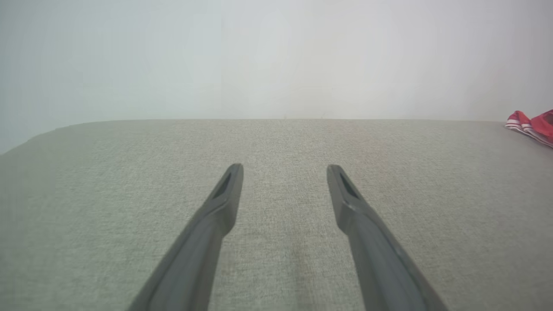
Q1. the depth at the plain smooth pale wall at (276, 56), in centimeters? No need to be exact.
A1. 48 centimeters

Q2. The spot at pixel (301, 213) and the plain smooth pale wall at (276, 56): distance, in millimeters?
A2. 416 millimeters

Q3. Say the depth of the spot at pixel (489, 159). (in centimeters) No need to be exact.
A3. 28 centimeters

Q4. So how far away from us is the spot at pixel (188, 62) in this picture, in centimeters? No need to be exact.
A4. 46 centimeters

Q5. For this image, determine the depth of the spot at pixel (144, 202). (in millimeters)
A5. 189 millimeters

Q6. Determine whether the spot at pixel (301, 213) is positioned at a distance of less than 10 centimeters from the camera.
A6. No

